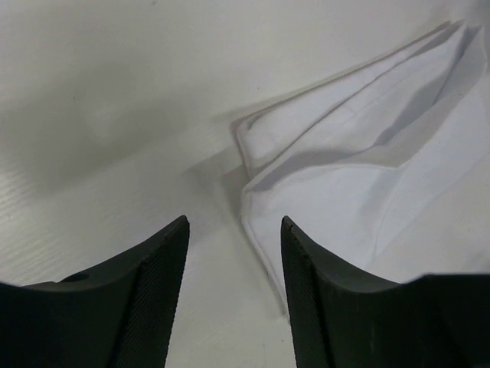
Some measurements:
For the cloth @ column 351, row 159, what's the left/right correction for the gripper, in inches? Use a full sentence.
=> The lateral shift required before the jaws line up with the cloth @ column 351, row 159 is 4.2 inches to the right.
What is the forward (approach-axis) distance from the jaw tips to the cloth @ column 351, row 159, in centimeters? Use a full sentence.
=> In the gripper's forward direction, the gap from the tips to the cloth @ column 351, row 159 measures 12.2 centimeters.
